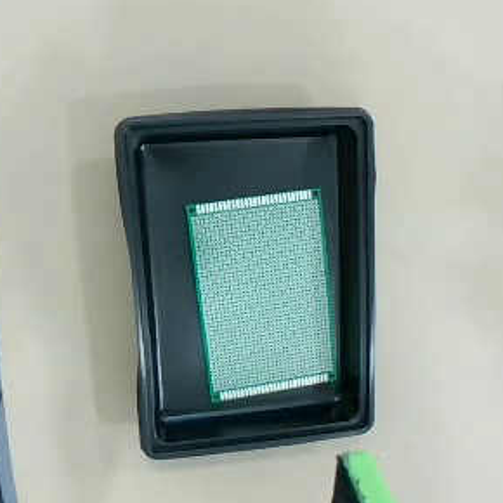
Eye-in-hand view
Would the shallow black plastic tray go between two walls 6.6 cm apart? Answer yes or no. No
Work out how long the shallow black plastic tray is. [centimetres] 19
Estimate how far from the lens the shallow black plastic tray is. [centimetres] 34
